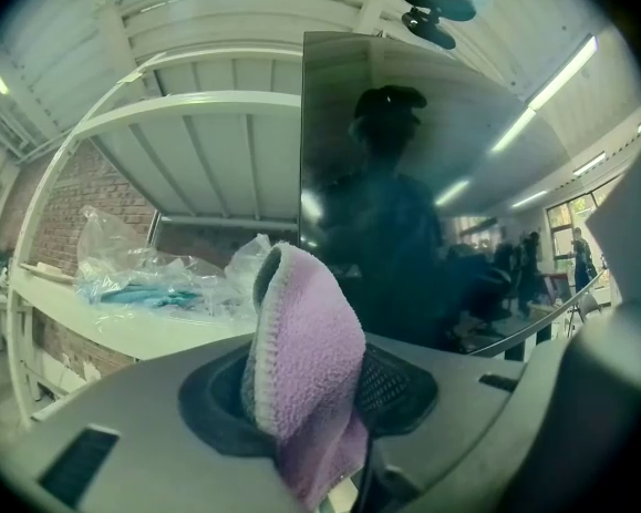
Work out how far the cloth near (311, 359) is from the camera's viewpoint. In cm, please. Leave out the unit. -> 6.6
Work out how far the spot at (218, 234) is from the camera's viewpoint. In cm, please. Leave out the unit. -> 69.8
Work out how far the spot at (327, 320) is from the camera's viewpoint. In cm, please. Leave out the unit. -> 7.7
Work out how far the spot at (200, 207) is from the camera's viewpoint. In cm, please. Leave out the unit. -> 59.8
